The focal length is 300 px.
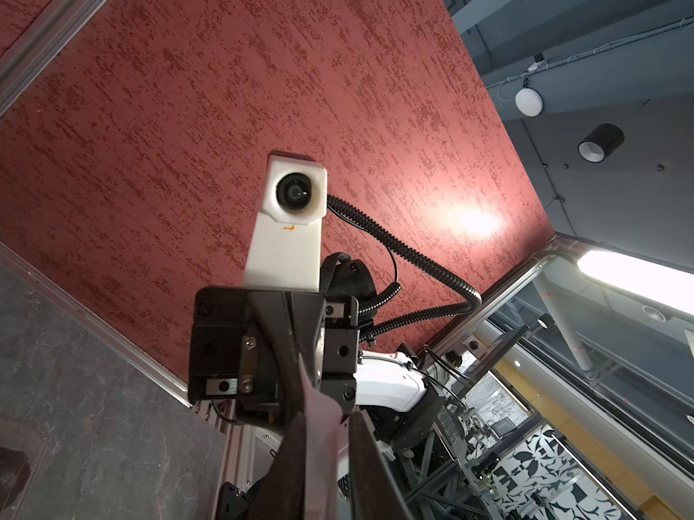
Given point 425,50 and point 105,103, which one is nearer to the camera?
point 105,103

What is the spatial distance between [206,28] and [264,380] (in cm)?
64.3

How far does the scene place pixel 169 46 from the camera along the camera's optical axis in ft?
1.746

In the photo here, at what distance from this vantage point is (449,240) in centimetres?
78.6

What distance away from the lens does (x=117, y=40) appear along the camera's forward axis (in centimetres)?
51.1

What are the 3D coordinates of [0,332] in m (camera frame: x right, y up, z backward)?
(-0.525, -0.102, -0.417)

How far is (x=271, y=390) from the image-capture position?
0.149 meters

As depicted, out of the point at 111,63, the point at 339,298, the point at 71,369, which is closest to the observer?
the point at 339,298

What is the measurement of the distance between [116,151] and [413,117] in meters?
0.621

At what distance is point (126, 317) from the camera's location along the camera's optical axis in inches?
25.79

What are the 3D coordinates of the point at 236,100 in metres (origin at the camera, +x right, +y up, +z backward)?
(-0.223, 0.299, -0.584)

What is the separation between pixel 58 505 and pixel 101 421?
122 mm

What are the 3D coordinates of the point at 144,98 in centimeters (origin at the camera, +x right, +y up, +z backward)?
(-38.9, 28.9, -54.6)

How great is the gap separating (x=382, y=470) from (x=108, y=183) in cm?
72.7

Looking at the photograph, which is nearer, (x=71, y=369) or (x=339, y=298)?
(x=339, y=298)

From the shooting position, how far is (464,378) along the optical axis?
2.070ft

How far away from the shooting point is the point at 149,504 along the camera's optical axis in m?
0.446

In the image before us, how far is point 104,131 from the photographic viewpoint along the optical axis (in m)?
0.546

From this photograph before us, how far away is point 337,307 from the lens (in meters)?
0.199

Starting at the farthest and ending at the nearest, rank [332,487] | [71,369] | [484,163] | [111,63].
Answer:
[484,163], [111,63], [71,369], [332,487]

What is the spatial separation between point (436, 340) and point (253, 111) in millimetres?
715

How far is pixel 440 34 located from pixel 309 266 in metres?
0.670
